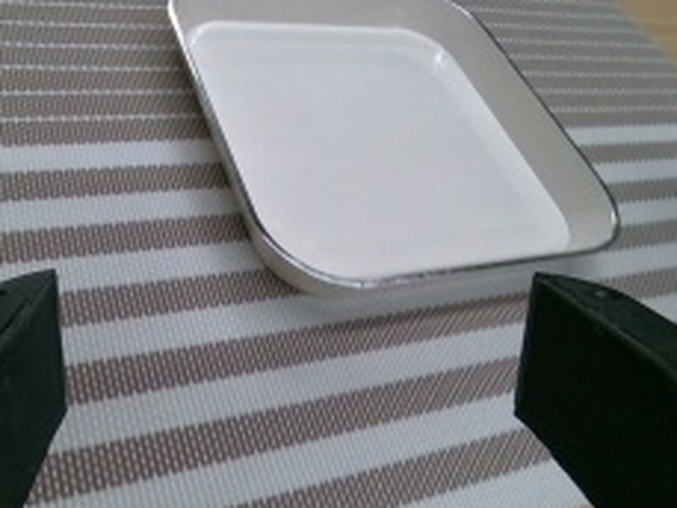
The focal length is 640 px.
From where the picture was taken, the point at x=601, y=95 is about 0.35 metres away.
The depth of the point at x=495, y=184 is 0.27 metres.
The point at x=385, y=243 sits 0.23 metres from the camera.
From where the picture was taken, the point at x=208, y=190 is about 0.21 metres away.
The image puts the point at x=240, y=193 at a depth of 0.20 metres.
The point at x=353, y=453 is at a depth of 0.18 metres.
The point at x=51, y=93 appears at a camera distance of 0.21 metres.
